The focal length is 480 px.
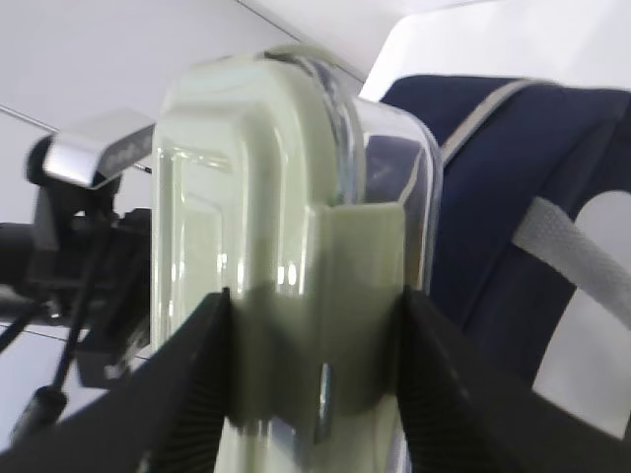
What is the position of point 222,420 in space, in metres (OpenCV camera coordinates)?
(-0.020, 0.042, 0.101)

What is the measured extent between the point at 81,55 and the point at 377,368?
909 mm

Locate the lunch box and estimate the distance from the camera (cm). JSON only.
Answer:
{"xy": [287, 197], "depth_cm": 9.7}

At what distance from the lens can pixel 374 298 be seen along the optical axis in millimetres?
98

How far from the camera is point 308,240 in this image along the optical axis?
0.304 ft

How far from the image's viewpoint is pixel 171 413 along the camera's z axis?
0.069 metres

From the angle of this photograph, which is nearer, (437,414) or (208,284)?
(437,414)

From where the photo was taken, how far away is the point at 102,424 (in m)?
0.067

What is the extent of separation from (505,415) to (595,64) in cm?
44.6

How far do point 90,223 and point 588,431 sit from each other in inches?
10.58

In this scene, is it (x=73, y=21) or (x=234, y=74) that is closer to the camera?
(x=234, y=74)

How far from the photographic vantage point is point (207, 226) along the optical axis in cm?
12.5

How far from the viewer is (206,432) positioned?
88mm

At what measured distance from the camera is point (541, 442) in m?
0.061

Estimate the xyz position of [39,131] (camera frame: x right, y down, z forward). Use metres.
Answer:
(-0.489, -0.153, 0.859)

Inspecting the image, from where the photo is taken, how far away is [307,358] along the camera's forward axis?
94mm

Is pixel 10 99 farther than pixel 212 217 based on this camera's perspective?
Yes

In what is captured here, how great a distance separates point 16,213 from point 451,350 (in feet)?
3.216
